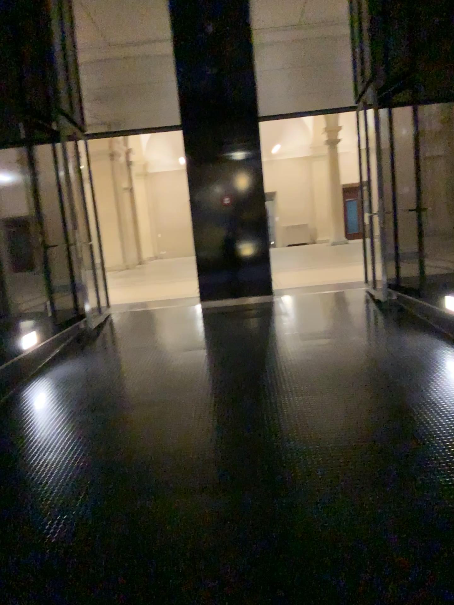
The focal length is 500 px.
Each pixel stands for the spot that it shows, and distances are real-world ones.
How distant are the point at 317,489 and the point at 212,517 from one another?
1.77 ft

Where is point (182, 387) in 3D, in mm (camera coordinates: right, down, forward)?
(-349, 729, 3998)

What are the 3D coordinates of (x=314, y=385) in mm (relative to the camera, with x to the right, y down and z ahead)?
(662, 668, 3762)

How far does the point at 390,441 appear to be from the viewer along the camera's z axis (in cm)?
290

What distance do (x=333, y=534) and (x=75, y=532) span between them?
1171 mm

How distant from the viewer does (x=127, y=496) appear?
2.60 meters

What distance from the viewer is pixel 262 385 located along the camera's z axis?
3900 millimetres

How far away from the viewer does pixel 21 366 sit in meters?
4.45

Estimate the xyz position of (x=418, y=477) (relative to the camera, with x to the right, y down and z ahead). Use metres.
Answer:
(0.96, 0.91, 2.52)

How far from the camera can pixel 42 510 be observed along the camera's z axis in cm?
251

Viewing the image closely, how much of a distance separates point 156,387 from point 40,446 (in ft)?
3.56

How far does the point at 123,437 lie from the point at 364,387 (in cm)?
174

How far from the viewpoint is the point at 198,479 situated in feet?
8.80

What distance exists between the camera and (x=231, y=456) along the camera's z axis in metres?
2.89

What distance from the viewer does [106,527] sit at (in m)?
2.36

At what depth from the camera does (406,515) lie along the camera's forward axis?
222 centimetres

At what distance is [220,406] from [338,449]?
3.30 ft
